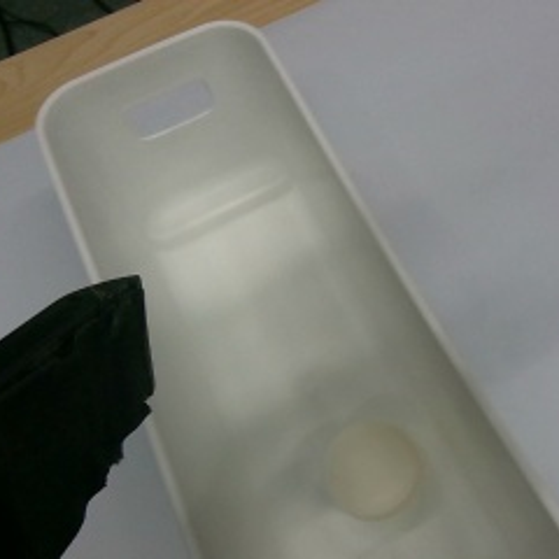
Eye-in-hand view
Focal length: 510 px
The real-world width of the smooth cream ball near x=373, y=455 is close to four centimetres.
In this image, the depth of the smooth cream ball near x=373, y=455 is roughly twenty-one centimetres.
